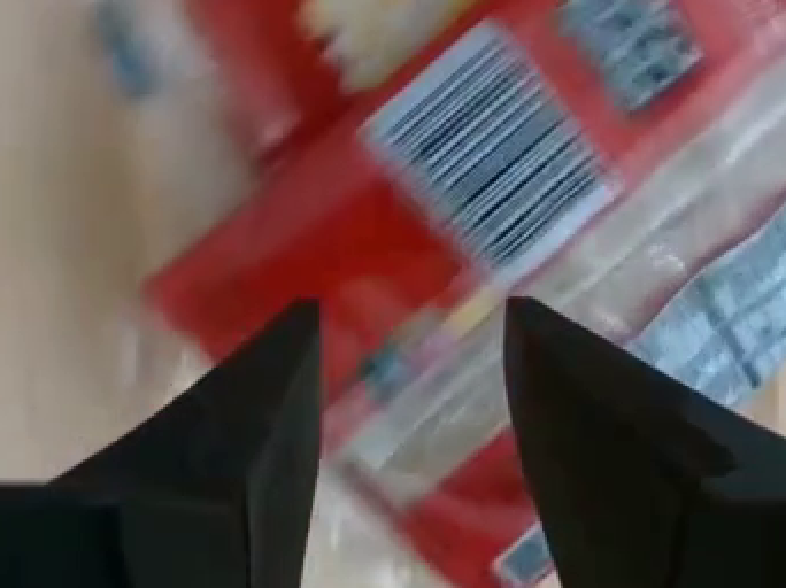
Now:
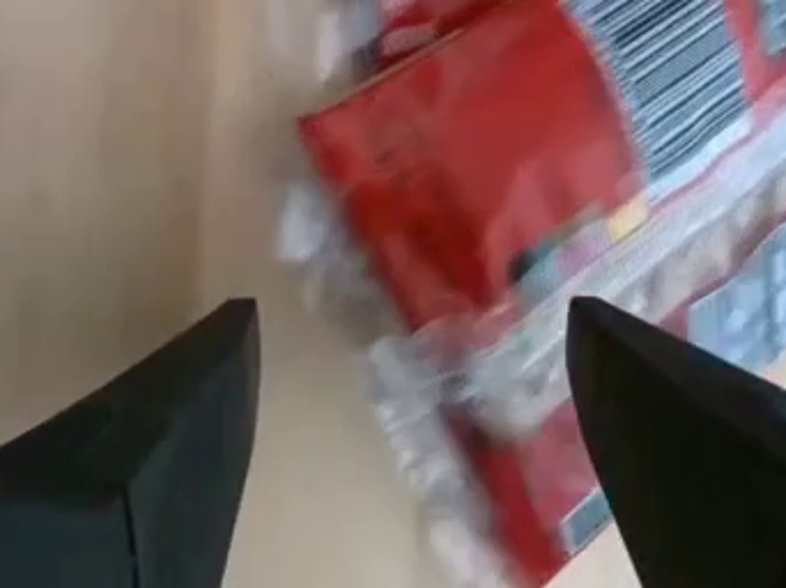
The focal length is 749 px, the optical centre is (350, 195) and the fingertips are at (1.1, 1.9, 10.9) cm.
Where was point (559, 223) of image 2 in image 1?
[394, 330]
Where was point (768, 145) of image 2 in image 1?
[643, 205]
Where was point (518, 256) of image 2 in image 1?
[359, 362]
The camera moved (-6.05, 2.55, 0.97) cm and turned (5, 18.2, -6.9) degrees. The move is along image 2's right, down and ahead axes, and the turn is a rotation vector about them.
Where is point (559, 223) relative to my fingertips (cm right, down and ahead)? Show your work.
Match in image 1: (394, 330)
Lens distortion: small
Corrected for the turn = (394, 330) rotated by (-5, -18.2, 6.9) degrees = (128, 395)
Parallax in x = 128 - 559 = -431 px
Pixels from centre = 128 - 350 = -222 px
Depth = (focal length * move right - pixels from centre * move ahead) / parallax = (749 * (-6.05) - (-222) * 0.97) / (-431) = (-4531.45 - (-215.34)) / (-431) = -4316.11 / (-431) = 10.0 cm
Right of the camera = (x - centre x) * depth / focal length = (559 - 350) * 10.0 / 749 = 2.8 cm
Down from the camera = (y - centre y) * depth / focal length = (223 - 195) * 10.0 / 749 = 0.4 cm
From the fingertips = (right, down, depth) - fingertips = (2.8, 0.4, 10.0) - (1.1, 1.9, 10.9) = (1.7, -1.5, -0.9) cm
Between the fingers? maybe
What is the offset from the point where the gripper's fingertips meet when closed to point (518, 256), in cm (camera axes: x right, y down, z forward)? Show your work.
Match in image 1: (359, 362)
Lens distortion: small
Corrected for the turn = (359, 362) rotated by (-5, -18.2, 6.9) degrees = (85, 428)
Parallax in x = 85 - 518 = -433 px
Pixels from centre = 85 - 350 = -265 px
Depth = (focal length * move right - pixels from centre * move ahead) / parallax = (749 * (-6.05) - (-265) * 0.97) / (-433) = (-4531.45 - (-257.05)) / (-433) = -4274.4 / (-433) = 9.9 cm
Right of the camera = (x - centre x) * depth / focal length = (518 - 350) * 9.9 / 749 = 2.2 cm
Down from the camera = (y - centre y) * depth / focal length = (256 - 195) * 9.9 / 749 = 0.8 cm
From the fingertips = (right, down, depth) - fingertips = (2.2, 0.8, 9.9) - (1.1, 1.9, 10.9) = (1.1, -1.1, -1.0) cm
Between the fingers? maybe
